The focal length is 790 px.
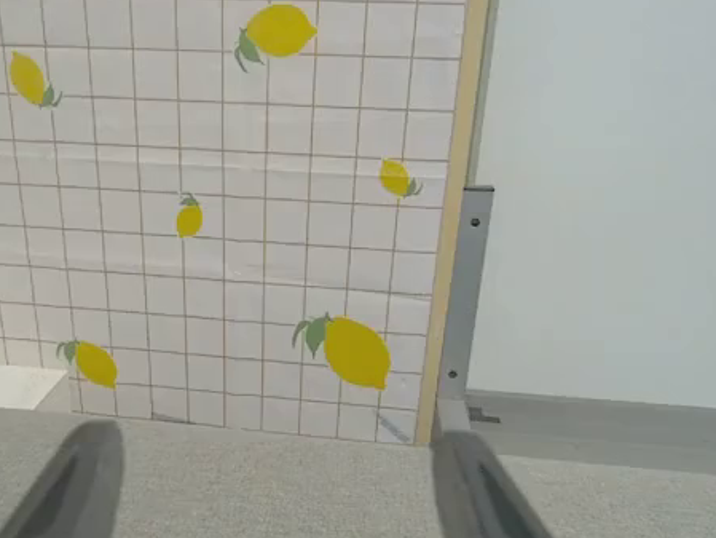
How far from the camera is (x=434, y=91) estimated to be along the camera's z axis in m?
0.855

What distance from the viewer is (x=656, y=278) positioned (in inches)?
42.23

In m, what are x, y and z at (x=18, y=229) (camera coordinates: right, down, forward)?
(-0.409, -0.051, 0.921)

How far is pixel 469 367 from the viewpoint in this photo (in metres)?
1.124

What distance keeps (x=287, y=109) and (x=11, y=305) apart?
0.427m

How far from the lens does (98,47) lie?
2.806ft

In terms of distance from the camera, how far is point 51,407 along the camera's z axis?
93.0cm

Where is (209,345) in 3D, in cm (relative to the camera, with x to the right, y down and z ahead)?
(-18.1, 9.4, 95.5)

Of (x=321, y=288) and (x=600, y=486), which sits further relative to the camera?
(x=321, y=288)

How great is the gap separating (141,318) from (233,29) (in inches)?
13.80

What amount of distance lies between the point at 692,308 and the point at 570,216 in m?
0.205

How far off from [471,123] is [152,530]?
61.9cm

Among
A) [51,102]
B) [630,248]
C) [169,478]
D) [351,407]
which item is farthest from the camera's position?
[630,248]

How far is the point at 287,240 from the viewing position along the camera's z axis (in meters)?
0.909

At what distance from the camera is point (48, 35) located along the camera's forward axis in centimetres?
85.3

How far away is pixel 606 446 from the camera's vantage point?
45.18 inches

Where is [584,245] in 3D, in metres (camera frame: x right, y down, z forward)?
(0.285, -0.026, 1.064)

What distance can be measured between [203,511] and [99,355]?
656 millimetres

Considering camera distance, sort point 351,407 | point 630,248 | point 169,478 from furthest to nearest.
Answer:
point 630,248 > point 351,407 > point 169,478

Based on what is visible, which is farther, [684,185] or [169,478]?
[684,185]

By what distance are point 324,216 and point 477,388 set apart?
0.389 metres

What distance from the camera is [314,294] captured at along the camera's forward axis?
3.037 feet

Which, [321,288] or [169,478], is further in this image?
[321,288]
